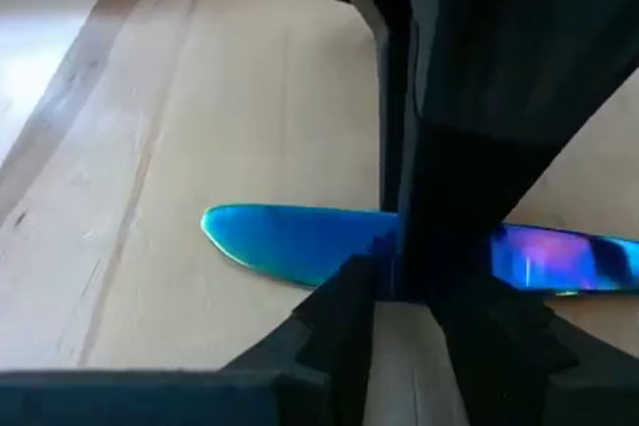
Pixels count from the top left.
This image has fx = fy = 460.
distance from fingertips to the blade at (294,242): 3.1 cm
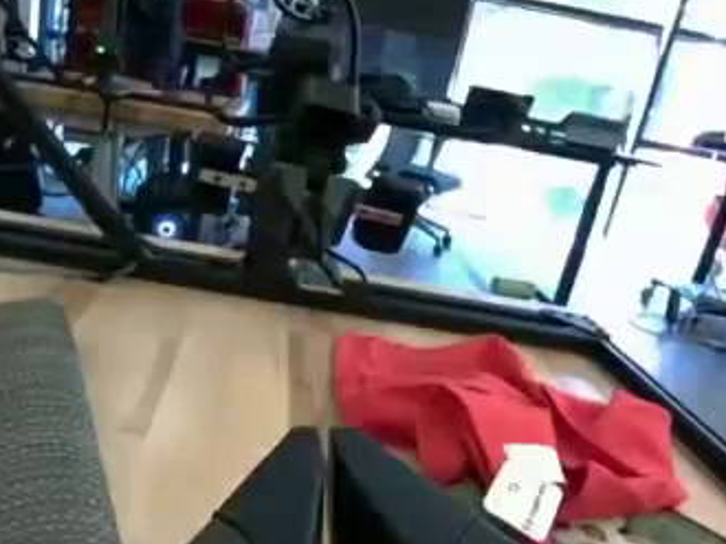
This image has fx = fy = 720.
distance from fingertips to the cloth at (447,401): 37.8 cm
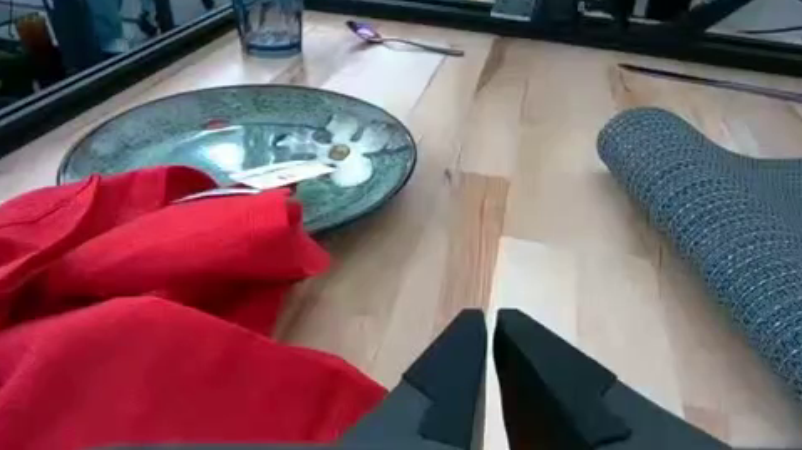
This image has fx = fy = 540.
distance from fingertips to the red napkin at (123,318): 14.7 cm
